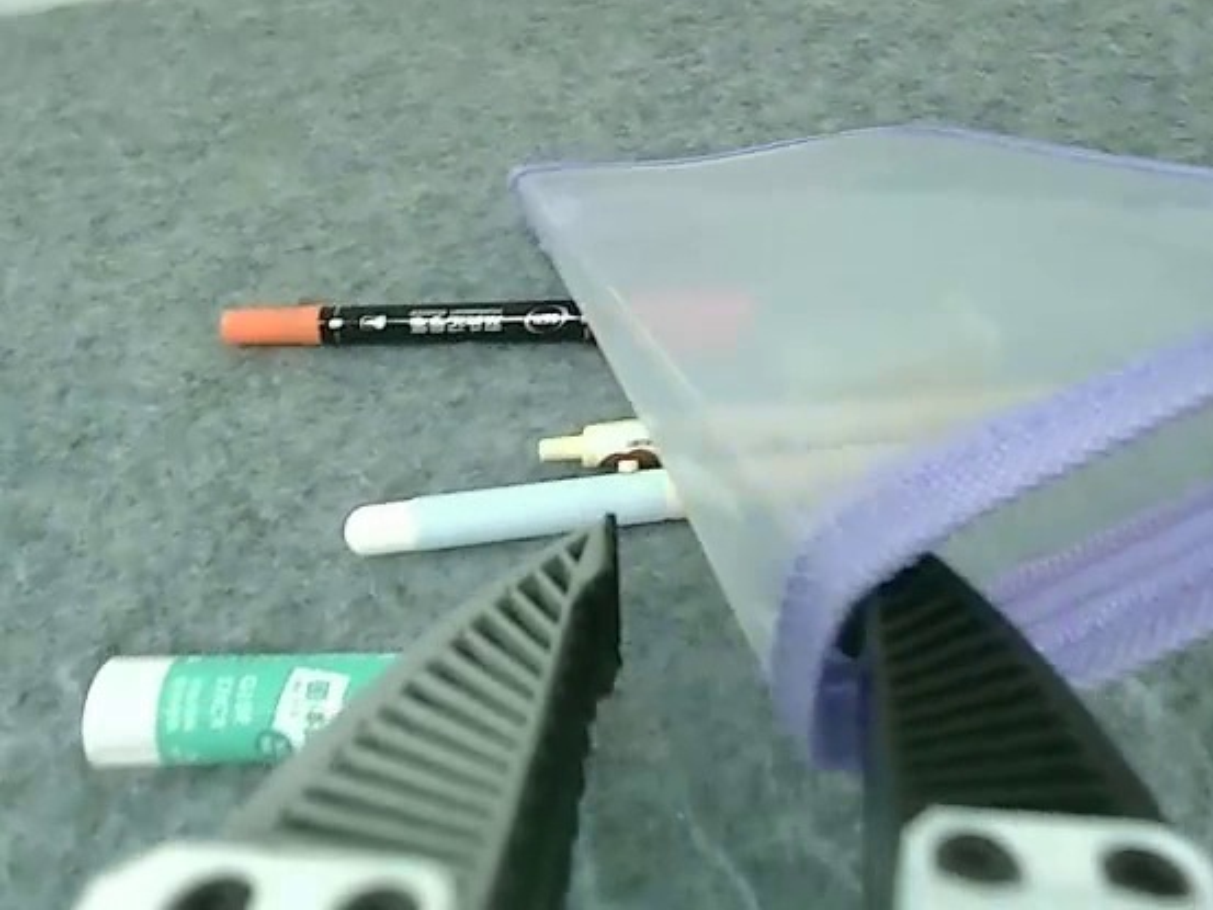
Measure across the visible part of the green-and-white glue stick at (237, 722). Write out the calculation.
True size ≈ 1.8 cm
Edge pixels: (237, 657), (238, 762)
Apparent size = √((238 - 237)² + (762 - 657)²) = 105 px
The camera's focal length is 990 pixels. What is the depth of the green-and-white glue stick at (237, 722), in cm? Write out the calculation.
Distance = focal length · true size / apparent size = 990 · 1.8 / 105 = 17.0 cm
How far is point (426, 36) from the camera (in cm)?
37.1
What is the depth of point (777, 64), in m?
0.374
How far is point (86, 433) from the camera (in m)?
0.239
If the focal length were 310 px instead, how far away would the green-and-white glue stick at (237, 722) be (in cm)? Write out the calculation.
Distance = focal length · true size / apparent size = 310 · 1.8 / 105 = 5.3 cm
